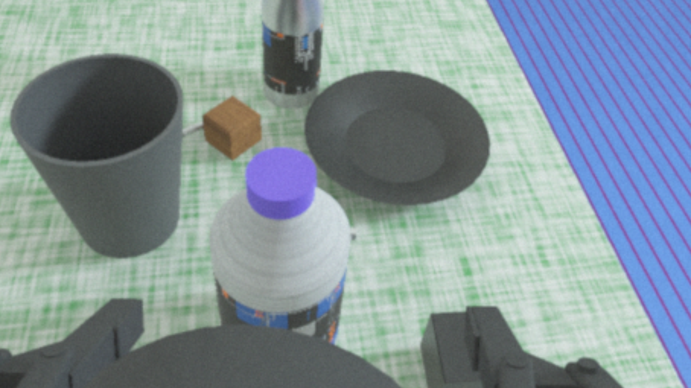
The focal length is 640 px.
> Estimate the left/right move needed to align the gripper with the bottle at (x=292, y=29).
left 4.3 cm
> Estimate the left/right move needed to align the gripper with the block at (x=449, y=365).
right 5.6 cm
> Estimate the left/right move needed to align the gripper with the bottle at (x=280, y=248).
left 2.3 cm
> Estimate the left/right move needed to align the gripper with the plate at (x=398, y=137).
right 3.2 cm
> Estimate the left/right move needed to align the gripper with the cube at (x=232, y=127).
left 8.5 cm
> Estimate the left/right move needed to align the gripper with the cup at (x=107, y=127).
left 15.4 cm
